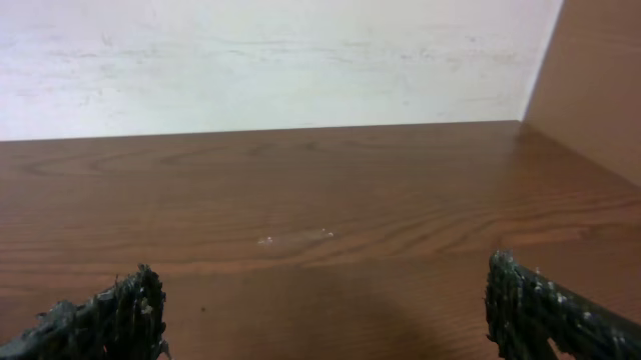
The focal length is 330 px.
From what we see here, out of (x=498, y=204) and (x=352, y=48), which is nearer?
(x=498, y=204)

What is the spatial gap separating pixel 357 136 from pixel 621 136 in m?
0.40

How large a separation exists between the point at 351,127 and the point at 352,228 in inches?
11.73

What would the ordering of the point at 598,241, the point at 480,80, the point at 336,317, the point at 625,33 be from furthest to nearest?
the point at 480,80
the point at 625,33
the point at 598,241
the point at 336,317

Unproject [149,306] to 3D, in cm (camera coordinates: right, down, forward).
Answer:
(-4.5, 3.4, 8.6)

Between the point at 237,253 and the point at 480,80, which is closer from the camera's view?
the point at 237,253

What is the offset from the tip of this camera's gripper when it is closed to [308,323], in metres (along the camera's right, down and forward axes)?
(-0.007, 0.086, 0.174)

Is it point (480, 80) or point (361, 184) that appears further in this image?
point (480, 80)

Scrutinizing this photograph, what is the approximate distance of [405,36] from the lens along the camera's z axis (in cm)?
56.1

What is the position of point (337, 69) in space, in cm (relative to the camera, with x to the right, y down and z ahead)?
(3.4, -19.2, 57.2)

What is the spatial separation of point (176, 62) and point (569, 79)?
0.68m

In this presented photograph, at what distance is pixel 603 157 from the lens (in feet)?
1.69

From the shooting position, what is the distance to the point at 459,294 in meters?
0.30

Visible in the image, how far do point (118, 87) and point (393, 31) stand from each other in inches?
18.51

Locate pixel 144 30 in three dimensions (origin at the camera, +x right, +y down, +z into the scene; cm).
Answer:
(-26.7, -22.9, 49.8)

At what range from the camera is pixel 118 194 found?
1.383 feet

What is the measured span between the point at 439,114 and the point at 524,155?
173 millimetres

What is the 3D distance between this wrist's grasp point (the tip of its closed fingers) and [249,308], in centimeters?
20.9

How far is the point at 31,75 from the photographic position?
50.6 cm

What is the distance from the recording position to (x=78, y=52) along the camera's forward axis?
50.0 centimetres

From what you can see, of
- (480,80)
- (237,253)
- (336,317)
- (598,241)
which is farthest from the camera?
(480,80)

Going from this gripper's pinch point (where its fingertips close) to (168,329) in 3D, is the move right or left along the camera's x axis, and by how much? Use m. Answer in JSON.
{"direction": "left", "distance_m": 0.120}

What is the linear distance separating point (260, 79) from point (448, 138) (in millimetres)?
353

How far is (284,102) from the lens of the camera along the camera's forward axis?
0.59m

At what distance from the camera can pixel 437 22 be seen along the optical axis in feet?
1.82

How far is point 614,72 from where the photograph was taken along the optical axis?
49.4 cm

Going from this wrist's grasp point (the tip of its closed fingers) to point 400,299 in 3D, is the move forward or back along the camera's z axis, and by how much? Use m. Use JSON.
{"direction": "forward", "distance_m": 0.196}
